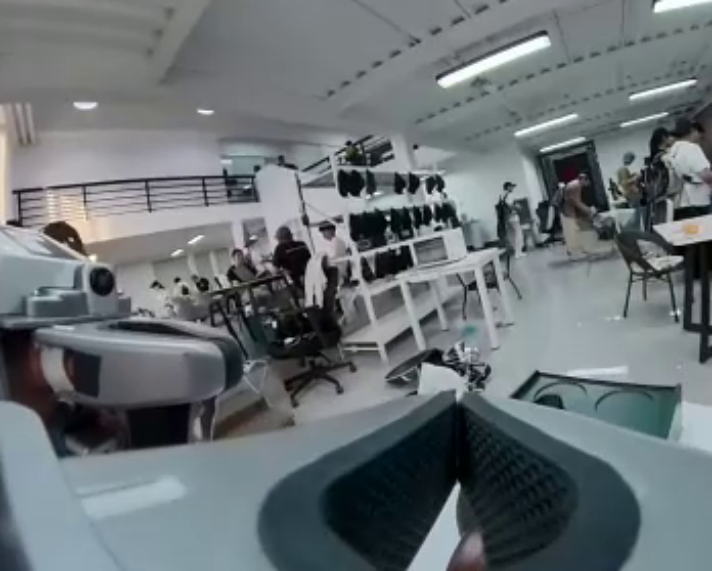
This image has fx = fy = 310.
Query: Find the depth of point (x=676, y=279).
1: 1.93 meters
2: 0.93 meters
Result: 1
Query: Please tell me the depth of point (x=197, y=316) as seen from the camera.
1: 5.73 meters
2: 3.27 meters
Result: 2
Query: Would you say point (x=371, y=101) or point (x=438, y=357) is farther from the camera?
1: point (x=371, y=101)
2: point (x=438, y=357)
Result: 1
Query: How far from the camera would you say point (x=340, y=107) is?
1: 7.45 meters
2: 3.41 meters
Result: 2
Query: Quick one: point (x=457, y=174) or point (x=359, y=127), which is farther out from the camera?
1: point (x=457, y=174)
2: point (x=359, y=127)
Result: 1
